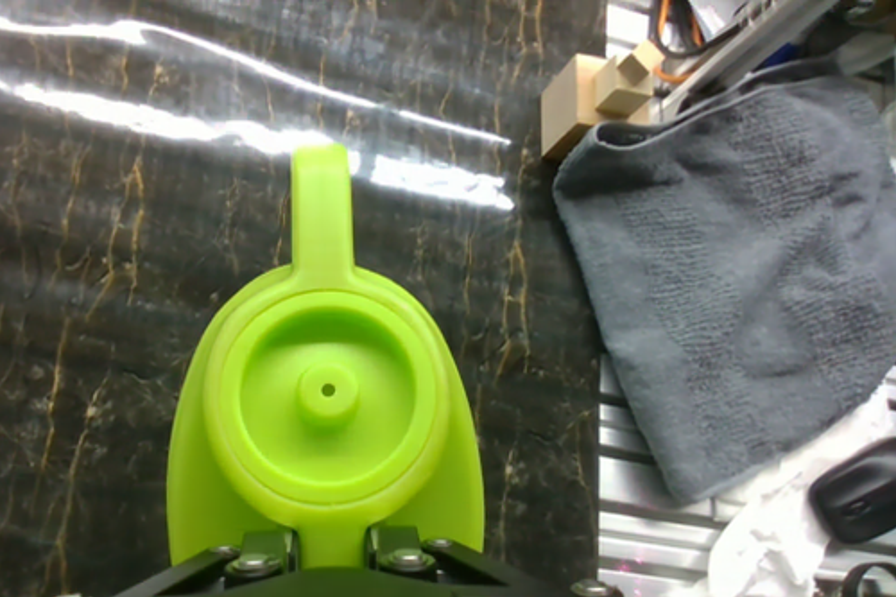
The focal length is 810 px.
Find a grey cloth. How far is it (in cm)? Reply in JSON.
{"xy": [737, 216], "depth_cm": 68.0}
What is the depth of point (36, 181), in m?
0.564
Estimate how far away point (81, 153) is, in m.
0.577
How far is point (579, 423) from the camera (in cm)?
61.4
